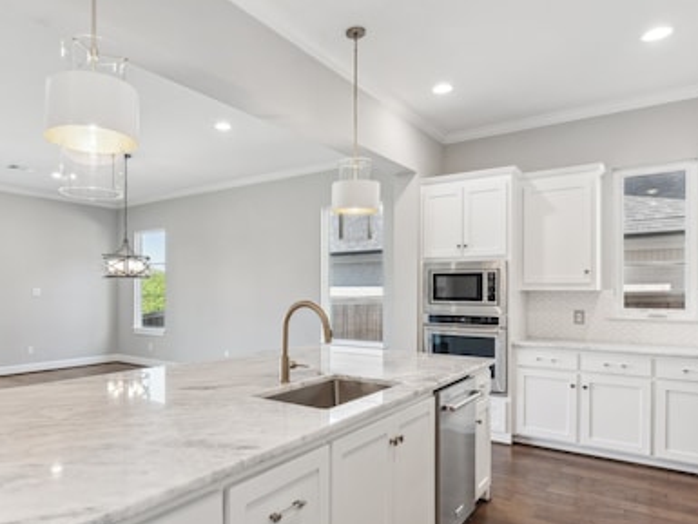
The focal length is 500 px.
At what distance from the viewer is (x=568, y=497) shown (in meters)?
3.38

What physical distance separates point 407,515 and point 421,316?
8.98ft

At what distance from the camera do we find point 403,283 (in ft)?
15.9

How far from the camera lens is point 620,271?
4.73m

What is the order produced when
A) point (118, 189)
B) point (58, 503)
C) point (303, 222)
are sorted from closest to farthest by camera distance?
1. point (58, 503)
2. point (118, 189)
3. point (303, 222)

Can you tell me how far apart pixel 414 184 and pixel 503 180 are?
0.74 metres

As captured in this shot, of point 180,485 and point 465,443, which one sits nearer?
point 180,485

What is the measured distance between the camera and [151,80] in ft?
12.1

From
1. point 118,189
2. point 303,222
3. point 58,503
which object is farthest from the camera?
point 303,222

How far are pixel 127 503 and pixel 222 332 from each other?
6349mm

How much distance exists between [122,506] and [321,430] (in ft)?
2.35

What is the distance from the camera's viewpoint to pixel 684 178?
460 cm

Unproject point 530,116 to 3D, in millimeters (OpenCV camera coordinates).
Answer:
(1574, -1288, 4981)

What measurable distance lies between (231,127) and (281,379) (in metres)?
3.30

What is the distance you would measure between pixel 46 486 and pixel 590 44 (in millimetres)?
3979

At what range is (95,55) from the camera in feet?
5.07

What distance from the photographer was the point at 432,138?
5226 millimetres

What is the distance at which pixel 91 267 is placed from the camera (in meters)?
7.87

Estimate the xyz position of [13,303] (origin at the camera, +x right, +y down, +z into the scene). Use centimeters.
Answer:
(-507, 62, 672)

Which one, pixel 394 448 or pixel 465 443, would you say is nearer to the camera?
pixel 394 448

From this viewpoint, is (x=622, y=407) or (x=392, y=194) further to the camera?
(x=392, y=194)

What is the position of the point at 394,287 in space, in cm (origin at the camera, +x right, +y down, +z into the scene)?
(39, 26, 490)

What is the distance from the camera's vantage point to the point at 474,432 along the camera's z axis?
290 cm
